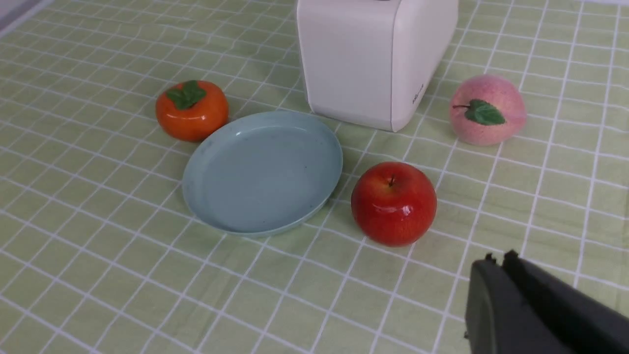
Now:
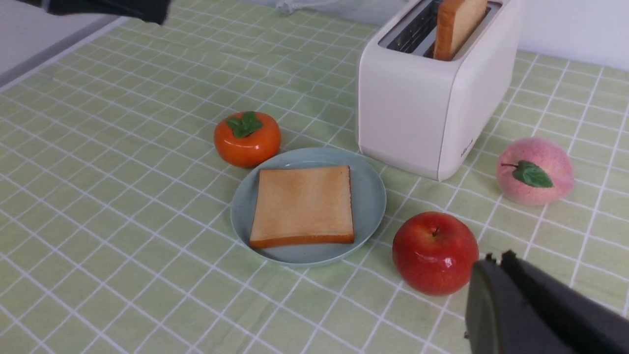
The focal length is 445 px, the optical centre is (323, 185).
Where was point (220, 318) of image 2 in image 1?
[183, 298]
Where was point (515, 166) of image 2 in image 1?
[467, 107]
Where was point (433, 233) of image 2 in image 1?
[389, 183]
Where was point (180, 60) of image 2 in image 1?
[114, 36]
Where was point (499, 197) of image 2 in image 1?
[455, 142]
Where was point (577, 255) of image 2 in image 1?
[534, 190]
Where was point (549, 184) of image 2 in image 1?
[501, 120]
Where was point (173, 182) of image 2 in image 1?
[119, 166]
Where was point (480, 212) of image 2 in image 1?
[437, 159]
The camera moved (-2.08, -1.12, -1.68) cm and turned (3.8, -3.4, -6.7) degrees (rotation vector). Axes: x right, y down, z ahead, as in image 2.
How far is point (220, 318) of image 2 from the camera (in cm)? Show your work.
Same point in image 1: (183, 298)
Lens distortion: small
With the camera's turn undone = (183, 298) rotated by (-3.8, 3.4, 6.7) degrees = (195, 312)
Disparity in x = 195 - 220 = -25 px
Pixels from centre = 195 - 323 = -128 px
Depth = (focal length × move right - pixels from centre × move ahead) / disparity = (445 × (-2.08) - (-128) × (-1.68)) / (-25) = (-925.6 - 215.04) / (-25) = -1140.64 / (-25) = 45.6 cm
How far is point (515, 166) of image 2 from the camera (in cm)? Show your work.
Same point in image 1: (467, 107)
Lens distortion: small
With the camera's turn undone = (467, 107) rotated by (-3.8, 3.4, 6.7) degrees = (502, 155)
Disparity in x = 502 - 515 = -13 px
Pixels from centre = 502 - 323 = 179 px
Depth = (focal length × move right - pixels from centre × move ahead) / disparity = (445 × (-2.08) - 179 × (-1.68)) / (-13) = (-925.6 - (-300.72)) / (-13) = -624.88 / (-13) = 48.1 cm
